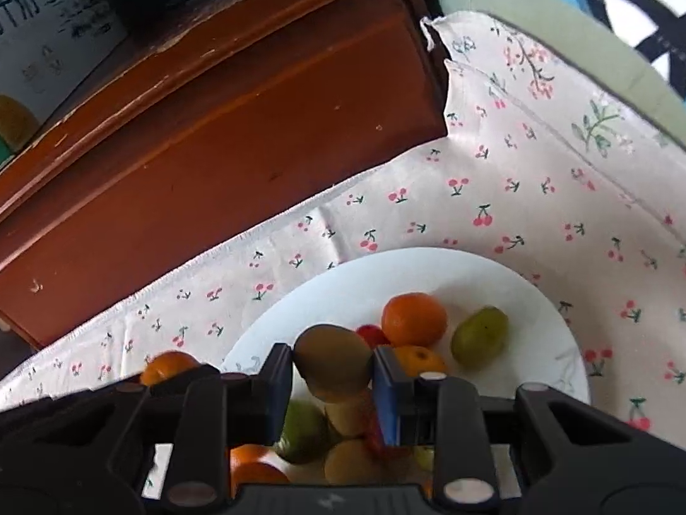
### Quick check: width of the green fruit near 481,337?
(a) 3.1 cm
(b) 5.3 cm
(a)

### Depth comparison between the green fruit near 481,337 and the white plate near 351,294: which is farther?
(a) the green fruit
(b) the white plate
(b)

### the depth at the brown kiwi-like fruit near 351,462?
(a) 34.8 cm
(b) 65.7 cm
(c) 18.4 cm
(c)

